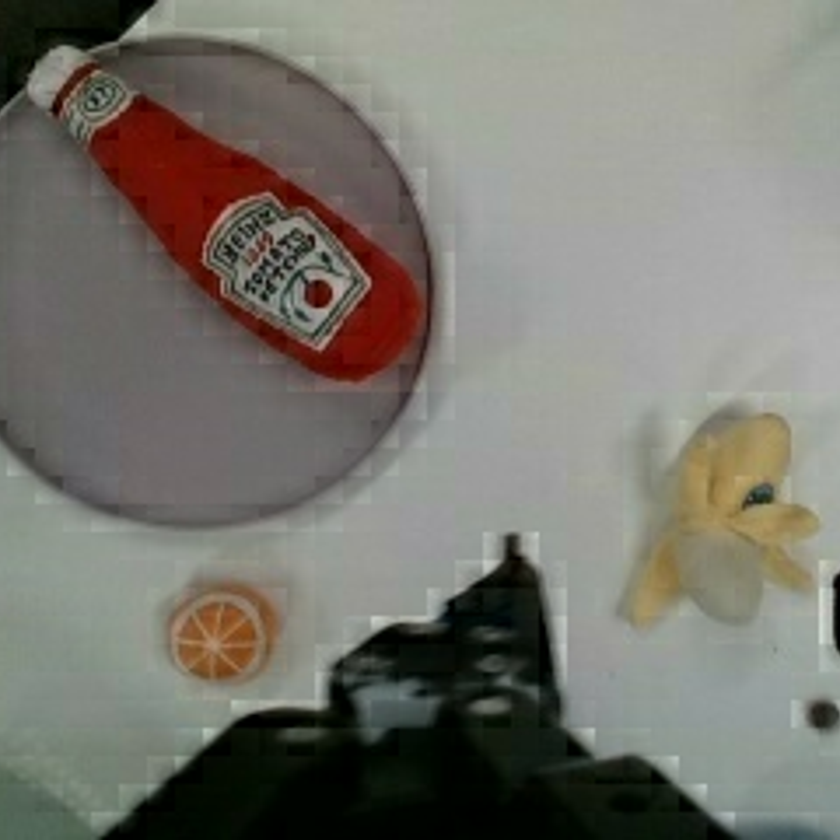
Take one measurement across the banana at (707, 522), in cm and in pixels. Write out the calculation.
True span: about 9.6 cm
Opposite edges: (682, 448), (740, 621)
Span in the image = sqrt((740 - 682)^2 + (621 - 448)^2) = 182 px
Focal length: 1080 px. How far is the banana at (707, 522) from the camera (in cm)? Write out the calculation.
Distance = focal length * true span / span in the image = 1080 * 9.6 / 182 = 57.0 cm
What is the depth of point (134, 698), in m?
0.552
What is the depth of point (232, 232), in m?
0.493
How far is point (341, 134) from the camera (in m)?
0.562
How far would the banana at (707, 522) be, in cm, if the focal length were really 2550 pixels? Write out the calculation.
Distance = focal length * true span / span in the image = 2550 * 9.6 / 182 = 134.5 cm
